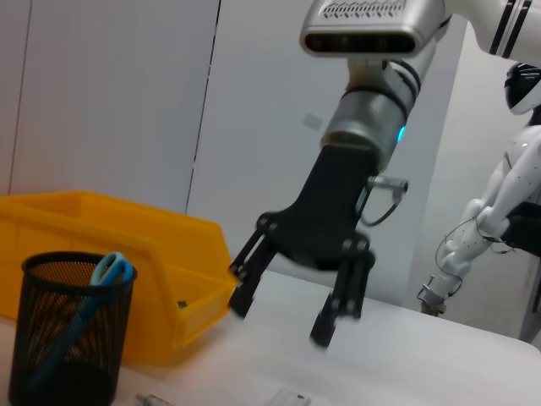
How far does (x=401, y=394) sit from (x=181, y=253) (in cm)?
27.1

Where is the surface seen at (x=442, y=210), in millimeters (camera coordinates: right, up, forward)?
(878, -24, 2562)

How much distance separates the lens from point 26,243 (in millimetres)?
490

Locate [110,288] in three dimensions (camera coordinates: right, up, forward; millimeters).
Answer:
(-110, -59, 368)

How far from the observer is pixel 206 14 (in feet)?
2.832

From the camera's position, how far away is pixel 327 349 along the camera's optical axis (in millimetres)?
586

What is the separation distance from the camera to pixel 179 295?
1.897ft

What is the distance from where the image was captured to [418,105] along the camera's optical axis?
0.803 meters

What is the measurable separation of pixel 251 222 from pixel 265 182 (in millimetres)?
76

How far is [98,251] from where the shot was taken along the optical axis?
0.465 m

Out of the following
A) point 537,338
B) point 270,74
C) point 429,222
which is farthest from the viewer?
point 429,222

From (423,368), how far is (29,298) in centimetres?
42.6

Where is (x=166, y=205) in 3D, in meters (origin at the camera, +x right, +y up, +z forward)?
(-0.169, 0.001, 0.883)

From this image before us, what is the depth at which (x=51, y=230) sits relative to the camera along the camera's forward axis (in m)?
0.478

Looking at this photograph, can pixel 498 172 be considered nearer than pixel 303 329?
No

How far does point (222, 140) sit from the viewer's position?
0.911m

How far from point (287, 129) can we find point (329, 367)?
0.442 meters

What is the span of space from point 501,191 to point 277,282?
4.621ft

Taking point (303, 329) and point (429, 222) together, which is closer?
point (303, 329)

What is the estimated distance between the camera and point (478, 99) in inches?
96.83

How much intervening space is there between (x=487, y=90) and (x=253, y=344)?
2265 mm

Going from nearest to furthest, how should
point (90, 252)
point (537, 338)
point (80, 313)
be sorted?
point (80, 313) → point (90, 252) → point (537, 338)

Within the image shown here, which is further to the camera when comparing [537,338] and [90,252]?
[537,338]
